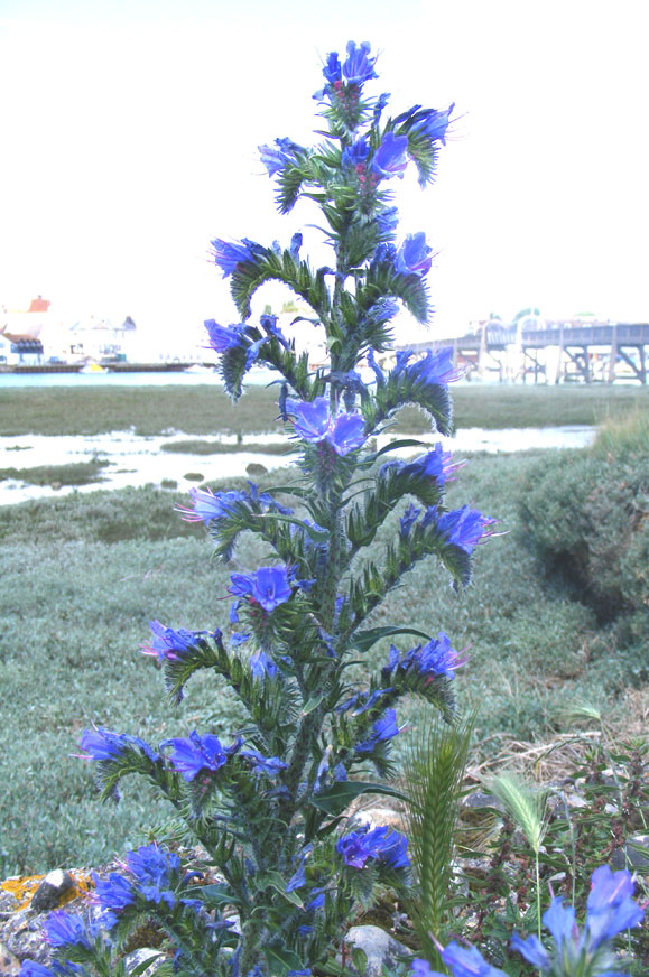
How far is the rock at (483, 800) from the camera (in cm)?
63.6
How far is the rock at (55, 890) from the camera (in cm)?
53.4
